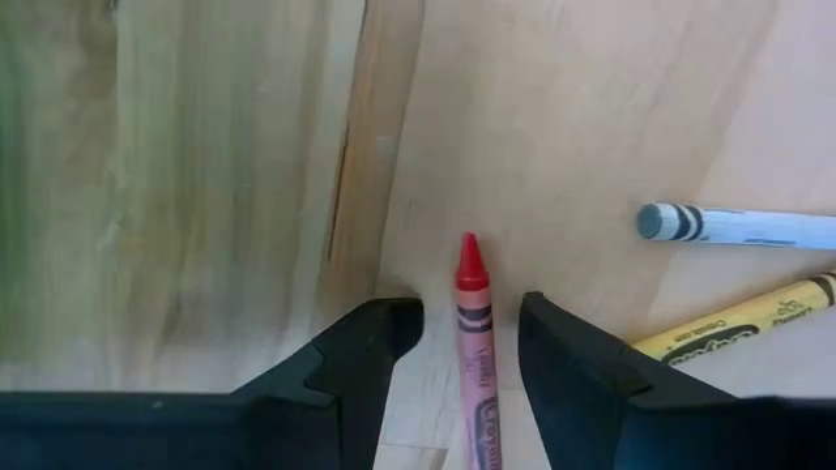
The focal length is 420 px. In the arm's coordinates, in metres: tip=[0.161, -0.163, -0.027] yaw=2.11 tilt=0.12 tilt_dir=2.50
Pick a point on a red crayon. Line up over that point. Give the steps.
Red crayon: pixel (473, 353)
Spot straight below the gripper: (459, 312)
Offset right in the image ≈ -0.001 m
Offset up in the image ≈ -0.001 m
Image right, in the arm's axes = (cos(yaw), sin(yaw)) = (cos(2.11), sin(2.11)) = (-0.513, 0.858)
Image up, in the arm's axes = (-sin(yaw), cos(yaw)) = (-0.858, -0.513)
Move = offset right * image right + offset up * image up = -0.001 * (-0.513, 0.858) + (-0.001) * (-0.858, -0.513) = (0.001, 0.000) m
New position = tip + move = (0.161, -0.163) + (0.001, 0.000) = (0.162, -0.163) m
Length of the move = sqrt(0.001^2 + 0.000^2) = 0.001 m
Lined up before the move (within 0.02 m)? 0.001 < 0.02, so yes
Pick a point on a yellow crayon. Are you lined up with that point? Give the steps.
Yellow crayon: pixel (738, 324)
Spot straight below the gripper: (459, 312)
Offset right in the image ≈ 0.064 m
Offset up in the image ≈ 0.001 m
Image right, in the arm's axes = (cos(yaw), sin(yaw)) = (cos(2.11), sin(2.11)) = (-0.513, 0.858)
Image up, in the arm's axes = (-sin(yaw), cos(yaw)) = (-0.858, -0.513)
Move = offset right * image right + offset up * image up = 0.064 * (-0.513, 0.858) + 0.001 * (-0.858, -0.513) = (-0.034, 0.054) m
New position = tip + move = (0.161, -0.163) + (-0.034, 0.054) = (0.127, -0.109) m
Length of the move = sqrt((-0.034)^2 + 0.054^2) = 0.064 m
Lined up (within 0.02 m)? 0.064 >= 0.02, so no
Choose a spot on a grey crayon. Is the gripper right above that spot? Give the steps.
Grey crayon: pixel (738, 226)
Spot straight below the gripper: (459, 312)
Offset right in the image ≈ 0.058 m
Offset up in the image ≈ 0.026 m
Image right, in the arm's axes = (cos(yaw), sin(yaw)) = (cos(2.11), sin(2.11)) = (-0.513, 0.858)
Image up, in the arm's axes = (-sin(yaw), cos(yaw)) = (-0.858, -0.513)
Move = offset right * image right + offset up * image up = 0.058 * (-0.513, 0.858) + 0.026 * (-0.858, -0.513) = (-0.052, 0.036) m
New position = tip + move = (0.161, -0.163) + (-0.052, 0.036) = (0.109, -0.127) m
Length of the move = sqrt((-0.052)^2 + 0.036^2) = 0.063 m
Lined up (within 0.02 m)? 0.063 >= 0.02, so no
